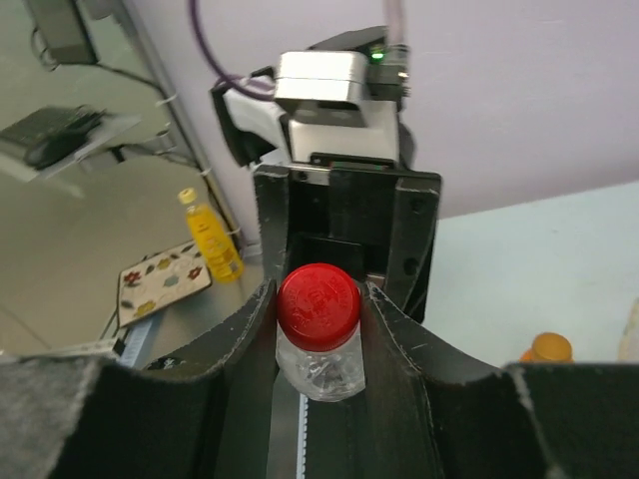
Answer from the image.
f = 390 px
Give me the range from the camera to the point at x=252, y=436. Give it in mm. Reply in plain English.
Depth: 89 mm.
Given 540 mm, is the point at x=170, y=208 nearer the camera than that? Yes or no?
No
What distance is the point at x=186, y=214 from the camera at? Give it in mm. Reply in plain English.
It's about 763 mm away.
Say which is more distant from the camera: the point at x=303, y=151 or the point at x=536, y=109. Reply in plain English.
The point at x=536, y=109, it's more distant.
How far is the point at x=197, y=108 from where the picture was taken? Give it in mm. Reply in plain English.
It's about 746 mm away.
